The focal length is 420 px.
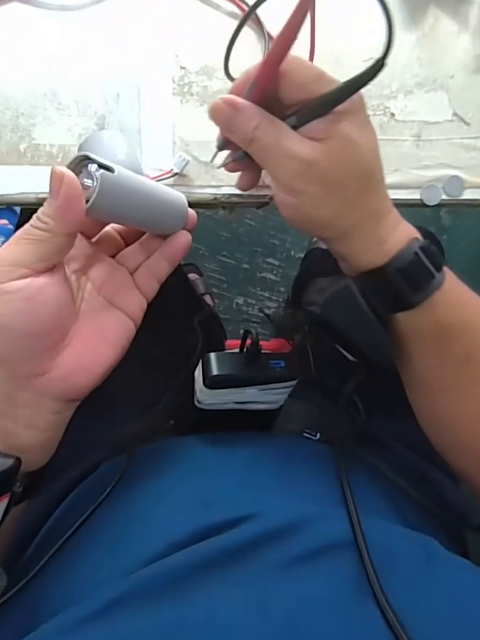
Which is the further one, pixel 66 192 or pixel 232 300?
pixel 232 300

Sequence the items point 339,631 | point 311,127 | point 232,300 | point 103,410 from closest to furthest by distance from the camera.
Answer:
point 339,631, point 311,127, point 103,410, point 232,300

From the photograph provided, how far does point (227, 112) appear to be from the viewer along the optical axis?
233mm

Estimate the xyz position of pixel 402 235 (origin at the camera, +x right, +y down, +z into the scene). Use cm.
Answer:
(10.3, -5.4, 25.1)

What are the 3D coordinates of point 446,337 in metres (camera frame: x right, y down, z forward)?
(0.132, 0.011, 0.258)

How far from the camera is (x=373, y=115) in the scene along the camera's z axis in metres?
0.318

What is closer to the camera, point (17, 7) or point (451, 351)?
point (451, 351)

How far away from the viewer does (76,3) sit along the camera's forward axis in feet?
1.009

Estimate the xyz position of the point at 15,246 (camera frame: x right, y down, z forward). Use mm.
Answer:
(-113, -38, 219)

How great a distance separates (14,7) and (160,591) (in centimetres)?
39.7

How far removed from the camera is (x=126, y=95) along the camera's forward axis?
30.6 cm

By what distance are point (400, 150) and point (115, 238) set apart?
23.5 centimetres

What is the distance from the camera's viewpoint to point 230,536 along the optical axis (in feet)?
0.812

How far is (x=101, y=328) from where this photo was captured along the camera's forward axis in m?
0.261

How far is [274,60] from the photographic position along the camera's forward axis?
21.2 centimetres

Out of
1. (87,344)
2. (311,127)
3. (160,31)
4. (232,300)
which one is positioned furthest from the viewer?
(232,300)

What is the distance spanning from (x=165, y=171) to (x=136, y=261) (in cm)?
7.3

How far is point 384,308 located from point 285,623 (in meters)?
0.180

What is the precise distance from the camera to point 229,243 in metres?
1.059

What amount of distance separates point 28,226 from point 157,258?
0.084 metres

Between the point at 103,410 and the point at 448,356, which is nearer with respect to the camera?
the point at 448,356

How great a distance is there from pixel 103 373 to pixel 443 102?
33.5 cm

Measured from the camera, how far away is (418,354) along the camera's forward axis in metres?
0.275
